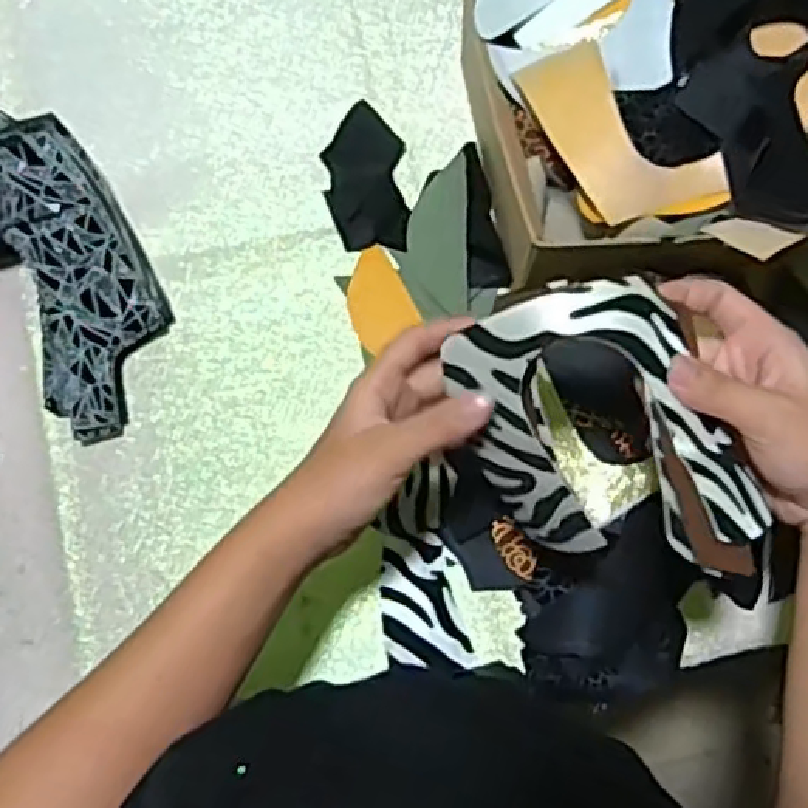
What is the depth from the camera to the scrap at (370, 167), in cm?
61.8
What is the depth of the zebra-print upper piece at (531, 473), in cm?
40.1
